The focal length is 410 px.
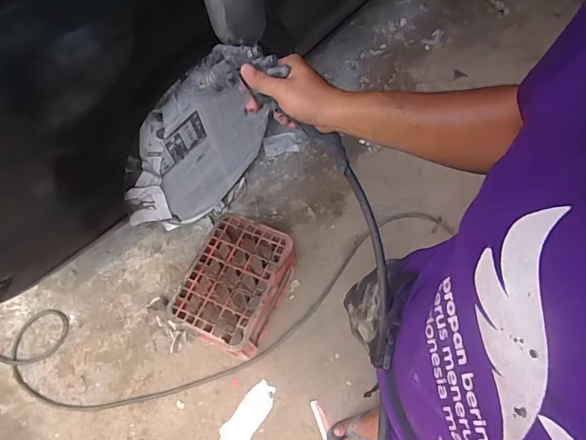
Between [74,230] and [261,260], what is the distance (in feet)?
1.83

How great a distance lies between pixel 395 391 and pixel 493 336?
200 millimetres

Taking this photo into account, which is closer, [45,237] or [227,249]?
[45,237]

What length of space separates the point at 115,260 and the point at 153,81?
85.0cm

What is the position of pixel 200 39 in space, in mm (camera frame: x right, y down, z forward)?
(-227, -441, 1014)

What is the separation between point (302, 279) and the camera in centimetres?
154.6

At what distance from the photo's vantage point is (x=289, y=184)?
172.0cm

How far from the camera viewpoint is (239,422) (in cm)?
136.8

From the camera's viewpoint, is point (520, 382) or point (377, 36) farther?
point (377, 36)

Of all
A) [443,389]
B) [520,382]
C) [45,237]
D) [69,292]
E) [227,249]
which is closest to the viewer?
[520,382]

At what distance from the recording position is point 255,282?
4.334 ft

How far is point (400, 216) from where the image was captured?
1631 mm

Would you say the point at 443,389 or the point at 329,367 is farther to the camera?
the point at 329,367

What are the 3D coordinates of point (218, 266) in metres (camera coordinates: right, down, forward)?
(-0.243, 0.151, 1.360)

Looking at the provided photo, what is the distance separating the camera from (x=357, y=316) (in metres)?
0.79

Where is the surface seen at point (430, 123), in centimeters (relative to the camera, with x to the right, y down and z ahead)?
(16.2, -11.4, 48.9)

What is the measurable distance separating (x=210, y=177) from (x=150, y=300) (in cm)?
50.4

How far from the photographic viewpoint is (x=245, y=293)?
130.8cm

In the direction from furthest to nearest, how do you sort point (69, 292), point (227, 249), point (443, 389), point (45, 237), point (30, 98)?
point (69, 292)
point (227, 249)
point (45, 237)
point (30, 98)
point (443, 389)

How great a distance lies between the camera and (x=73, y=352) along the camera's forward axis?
4.858 ft

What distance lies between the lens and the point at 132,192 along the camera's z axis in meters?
1.26

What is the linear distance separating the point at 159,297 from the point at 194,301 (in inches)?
10.11

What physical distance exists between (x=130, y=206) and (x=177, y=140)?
25.5 centimetres
